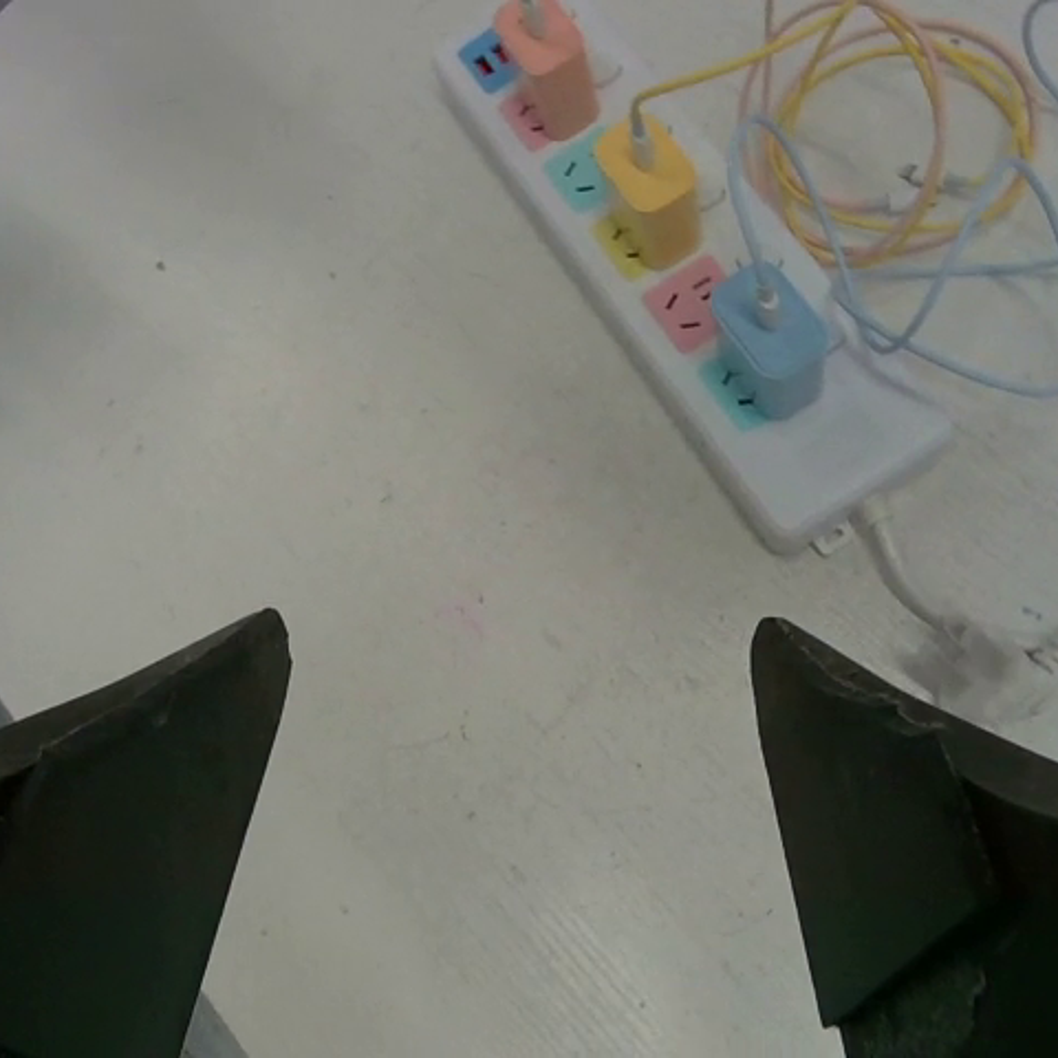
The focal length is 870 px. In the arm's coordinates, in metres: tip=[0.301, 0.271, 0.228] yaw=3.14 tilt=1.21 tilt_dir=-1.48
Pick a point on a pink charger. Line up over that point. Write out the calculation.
Pink charger: at (541, 34)
Going straight down, the gripper lands at: (662, 739)
Offset right in the picture ≈ -0.030 m
Offset up in the picture ≈ 0.275 m
Picture right, in the arm's axes = (cos(yaw), sin(yaw)) = (cos(3.14), sin(3.14)) = (-1.000, 0.002)
Picture up, in the arm's axes = (-sin(yaw), cos(yaw)) = (-0.002, -1.000)
Move = offset right × picture right + offset up × picture up = -0.030 × (-1.000, 0.002) + 0.275 × (-0.002, -1.000) = (0.029, -0.275) m
Goal = tip + move = (0.301, 0.271) + (0.029, -0.275) = (0.330, -0.004) m
Distance to move = √(0.029² + (-0.275)²) = 0.277 m
Already lined up (within 0.02 m)? 0.277 ≥ 0.02, so no
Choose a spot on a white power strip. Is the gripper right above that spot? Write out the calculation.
White power strip: at (801, 472)
Going straight down, the gripper lands at: (662, 739)
Offset right in the picture ≈ 0.059 m
Offset up in the picture ≈ 0.094 m
Picture right, in the arm's axes = (cos(yaw), sin(yaw)) = (cos(3.14), sin(3.14)) = (-1.000, 0.002)
Picture up, in the arm's axes = (-sin(yaw), cos(yaw)) = (-0.002, -1.000)
Move = offset right × picture right + offset up × picture up = 0.059 × (-1.000, 0.002) + 0.094 × (-0.002, -1.000) = (-0.059, -0.094) m
Goal = tip + move = (0.301, 0.271) + (-0.059, -0.094) = (0.242, 0.177) m
Distance to move = √((-0.059)² + (-0.094)²) = 0.111 m
Lined up (within 0.02 m)? 0.111 ≥ 0.02, so no
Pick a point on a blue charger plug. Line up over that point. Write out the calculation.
Blue charger plug: at (781, 362)
Going straight down, the gripper lands at: (662, 739)
Offset right in the picture ≈ 0.053 m
Offset up in the picture ≈ 0.116 m
Picture right, in the arm's axes = (cos(yaw), sin(yaw)) = (cos(3.14), sin(3.14)) = (-1.000, 0.002)
Picture up, in the arm's axes = (-sin(yaw), cos(yaw)) = (-0.002, -1.000)
Move = offset right × picture right + offset up × picture up = 0.053 × (-1.000, 0.002) + 0.116 × (-0.002, -1.000) = (-0.053, -0.116) m
Goal = tip + move = (0.301, 0.271) + (-0.053, -0.116) = (0.248, 0.155) m
Distance to move = √((-0.053)² + (-0.116)²) = 0.128 m
Already lined up (within 0.02 m)? 0.128 ≥ 0.02, so no
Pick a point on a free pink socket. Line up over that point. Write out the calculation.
Free pink socket: at (521, 115)
Going straight down, the gripper lands at: (662, 739)
Offset right in the picture ≈ -0.050 m
Offset up in the picture ≈ 0.278 m
Picture right, in the arm's axes = (cos(yaw), sin(yaw)) = (cos(3.14), sin(3.14)) = (-1.000, 0.002)
Picture up, in the arm's axes = (-sin(yaw), cos(yaw)) = (-0.002, -1.000)
Move = offset right × picture right + offset up × picture up = -0.050 × (-1.000, 0.002) + 0.278 × (-0.002, -1.000) = (0.049, -0.278) m
Goal = tip + move = (0.301, 0.271) + (0.049, -0.278) = (0.350, -0.007) m
Distance to move = √(0.049² + (-0.278)²) = 0.282 m
Already lined up (within 0.02 m)? 0.282 ≥ 0.02, so no
